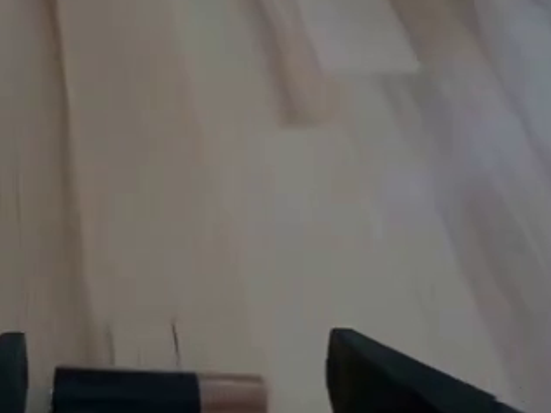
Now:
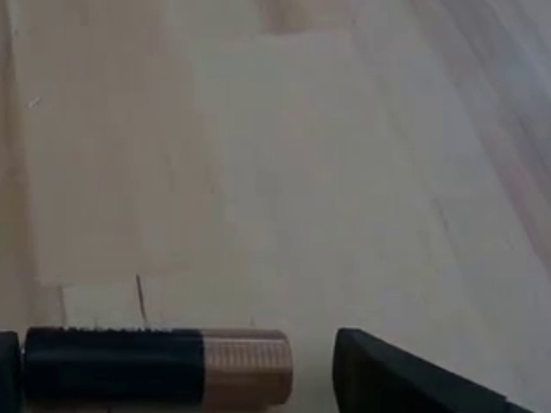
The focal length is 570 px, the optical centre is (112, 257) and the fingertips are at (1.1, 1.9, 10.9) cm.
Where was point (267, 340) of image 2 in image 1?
[250, 383]
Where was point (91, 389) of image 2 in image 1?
out of view
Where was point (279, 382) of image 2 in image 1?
out of view
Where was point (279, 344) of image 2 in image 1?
[259, 387]
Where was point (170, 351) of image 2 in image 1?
[171, 389]
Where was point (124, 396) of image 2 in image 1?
out of view
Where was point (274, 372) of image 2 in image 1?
[255, 408]
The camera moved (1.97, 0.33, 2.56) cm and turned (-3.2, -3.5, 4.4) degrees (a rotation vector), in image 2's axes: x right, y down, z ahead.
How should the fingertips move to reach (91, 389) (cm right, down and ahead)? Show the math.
In image 1: out of view, so can't triangulate
Estimated depth ~ 10.3 cm
Right of the camera = (x - centre x) * depth / focal length = (91 - 112) * 10.3 / 570 = -0.4 cm
Down from the camera = (y - centre y) * depth / focal length = (389 - 257) * 10.3 / 570 = 2.4 cm
From the fingertips = (right, down, depth) - fingertips = (-0.4, 2.4, 10.3) - (1.1, 1.9, 10.9) = (-1.5, 0.5, -0.6) cm
Between the fingers? yes
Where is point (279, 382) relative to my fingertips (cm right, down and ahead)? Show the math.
In image 1: out of view, so can't triangulate
Estimated depth ~ 10.6 cm
Right of the camera = (x - centre x) * depth / focal length = (279 - 112) * 10.6 / 570 = 3.1 cm
Down from the camera = (y - centre y) * depth / focal length = (382 - 257) * 10.6 / 570 = 2.3 cm
From the fingertips = (right, down, depth) - fingertips = (3.1, 2.3, 10.6) - (1.1, 1.9, 10.9) = (2.0, 0.4, -0.3) cm
Between the fingers? maybe
